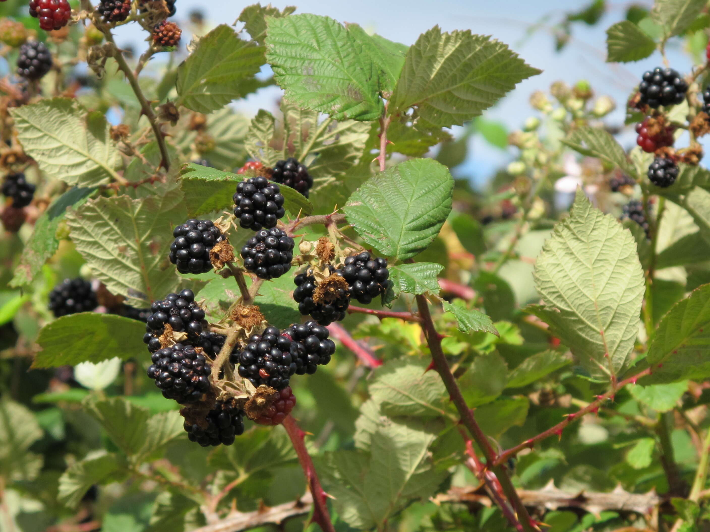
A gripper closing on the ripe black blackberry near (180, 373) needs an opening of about 2.0 centimetres.
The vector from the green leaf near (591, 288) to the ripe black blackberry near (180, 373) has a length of 15.6 centimetres.
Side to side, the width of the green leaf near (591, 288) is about 3.8 centimetres.
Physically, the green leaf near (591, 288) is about 6.9 centimetres in length.
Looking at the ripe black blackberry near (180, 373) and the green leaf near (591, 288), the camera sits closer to the ripe black blackberry.
